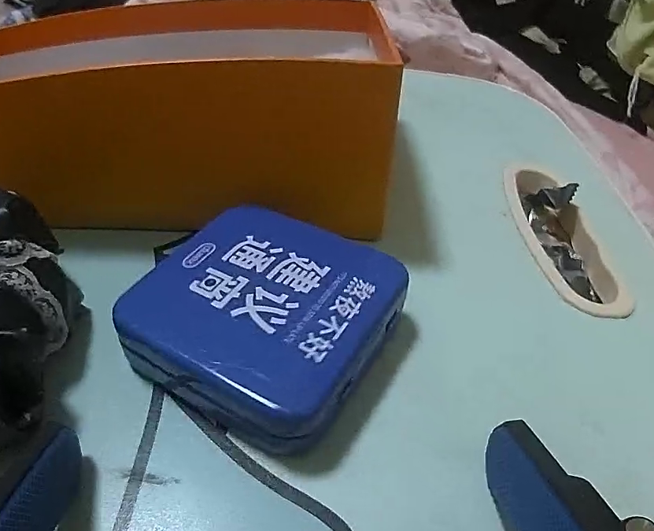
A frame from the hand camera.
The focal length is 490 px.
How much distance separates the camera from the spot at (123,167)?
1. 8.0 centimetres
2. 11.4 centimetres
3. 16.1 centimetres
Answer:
3. 16.1 centimetres
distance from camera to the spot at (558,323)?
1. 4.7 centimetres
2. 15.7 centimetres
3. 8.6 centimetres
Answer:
2. 15.7 centimetres
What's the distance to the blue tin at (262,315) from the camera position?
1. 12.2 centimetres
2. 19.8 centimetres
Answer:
1. 12.2 centimetres
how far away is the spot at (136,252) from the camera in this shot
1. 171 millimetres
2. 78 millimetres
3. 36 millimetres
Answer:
1. 171 millimetres
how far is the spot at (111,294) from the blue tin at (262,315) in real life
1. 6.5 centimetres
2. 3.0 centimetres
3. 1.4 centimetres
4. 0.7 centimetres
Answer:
1. 6.5 centimetres
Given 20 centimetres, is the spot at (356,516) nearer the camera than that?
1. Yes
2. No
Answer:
1. Yes
